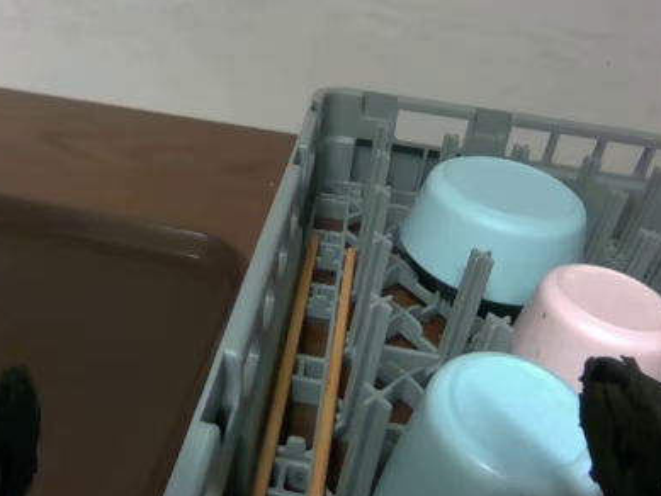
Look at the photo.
From the wrist camera, does the light blue cup at (497, 208) show up left or right of the gripper? Answer in a sentence. Relative to the end effector, the light blue cup at (497, 208) falls on the right.
How much more must the gripper move forward for its fingers to be level with the light blue cup at (497, 208)? Measure in centimeters. Answer in a sentence. Only counting the approach direction, the light blue cup at (497, 208) is forward of the fingertip plane by 22.1 cm.
gripper pushed 6 cm where it points... still short of the pink cup at (595, 315)? yep
sideways offset the pink cup at (595, 315) vs gripper
Measure in centimeters. Answer in a sentence. Seen from the wrist camera, the pink cup at (595, 315) is offset from the fingertips by 12.1 cm to the right.
